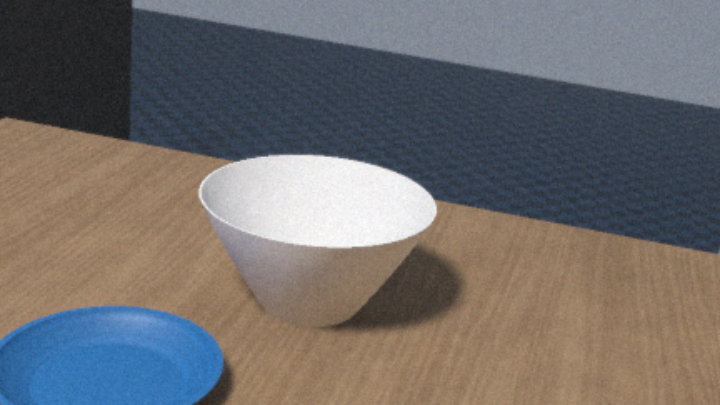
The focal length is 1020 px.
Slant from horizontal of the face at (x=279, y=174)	64 degrees
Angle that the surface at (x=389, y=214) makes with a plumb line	29 degrees
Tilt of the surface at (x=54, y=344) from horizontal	29 degrees
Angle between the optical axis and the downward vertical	68 degrees
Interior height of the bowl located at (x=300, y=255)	0.079 m
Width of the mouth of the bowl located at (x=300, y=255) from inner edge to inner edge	0.166 m
